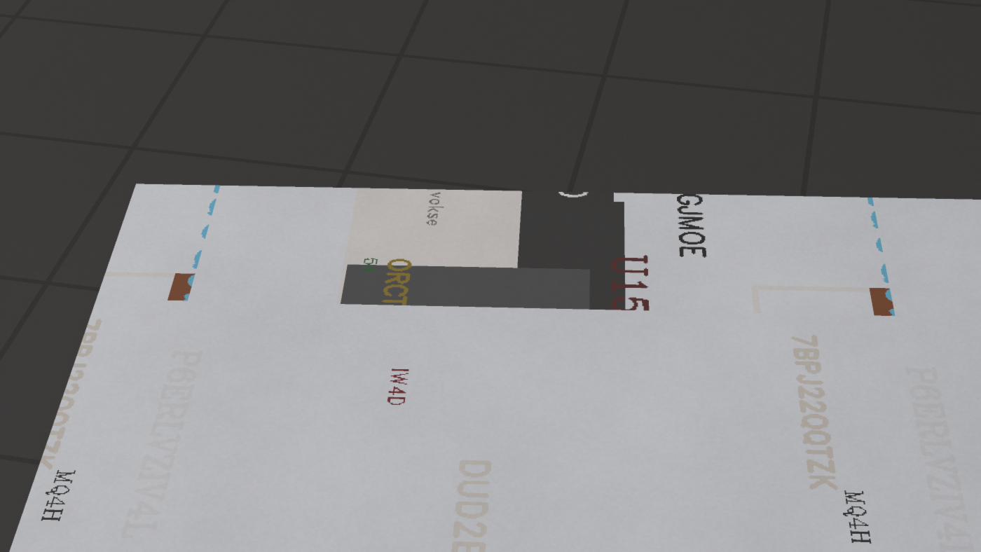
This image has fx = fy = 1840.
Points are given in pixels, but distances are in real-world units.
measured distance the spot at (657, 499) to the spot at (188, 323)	10.2 cm.
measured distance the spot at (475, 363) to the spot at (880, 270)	8.7 cm.
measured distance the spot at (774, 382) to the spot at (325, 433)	8.5 cm.
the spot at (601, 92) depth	45.3 cm.
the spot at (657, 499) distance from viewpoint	32.4 cm.
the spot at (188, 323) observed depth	36.4 cm.
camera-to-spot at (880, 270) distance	37.5 cm.
